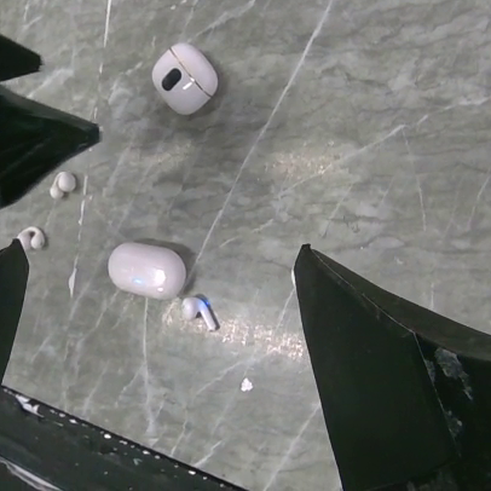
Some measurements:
Input: How far past the fingertips, in the pointing direction, is the earbud at (x=195, y=306)? Measure in cm.
Output: About 8.5 cm, forward only.
Input: Relative to my gripper, is the earbud at (x=195, y=306) on the left or the right?
Output: Pretty sure it's right.
